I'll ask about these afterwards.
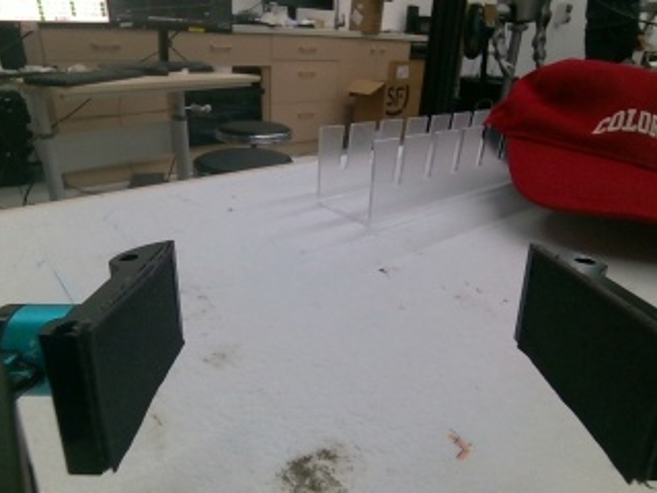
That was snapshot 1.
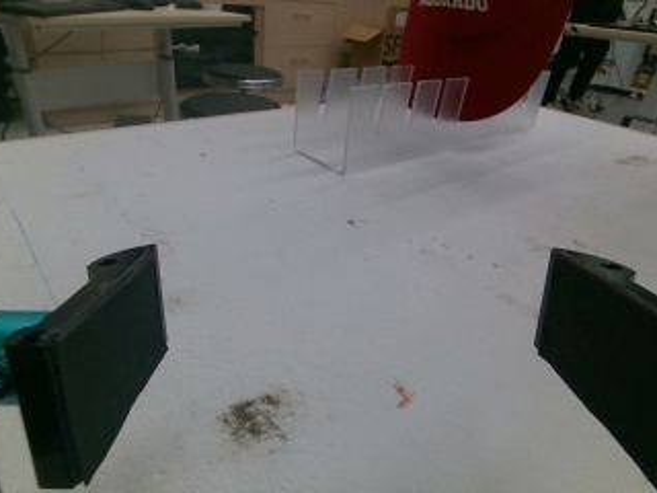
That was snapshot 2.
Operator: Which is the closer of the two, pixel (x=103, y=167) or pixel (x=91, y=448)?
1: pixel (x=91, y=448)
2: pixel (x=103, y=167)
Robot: 1
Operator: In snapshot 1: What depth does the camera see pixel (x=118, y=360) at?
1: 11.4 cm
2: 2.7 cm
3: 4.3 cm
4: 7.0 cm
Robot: 4
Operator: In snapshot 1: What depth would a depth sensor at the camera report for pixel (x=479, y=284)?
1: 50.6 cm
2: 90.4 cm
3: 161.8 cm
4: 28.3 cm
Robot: 4
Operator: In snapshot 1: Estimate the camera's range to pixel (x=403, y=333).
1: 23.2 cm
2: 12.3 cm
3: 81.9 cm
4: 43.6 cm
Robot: 1
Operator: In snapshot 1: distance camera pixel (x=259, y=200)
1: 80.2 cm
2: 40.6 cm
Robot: 2
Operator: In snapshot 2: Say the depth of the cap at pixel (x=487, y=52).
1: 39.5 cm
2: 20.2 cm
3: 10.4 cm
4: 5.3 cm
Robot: 1
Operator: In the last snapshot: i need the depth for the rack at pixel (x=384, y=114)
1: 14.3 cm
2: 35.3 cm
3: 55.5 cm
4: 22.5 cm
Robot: 2
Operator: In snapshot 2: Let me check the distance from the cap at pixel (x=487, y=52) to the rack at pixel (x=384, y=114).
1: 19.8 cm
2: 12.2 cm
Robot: 2
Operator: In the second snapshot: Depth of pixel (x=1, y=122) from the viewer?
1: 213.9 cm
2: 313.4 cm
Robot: 1
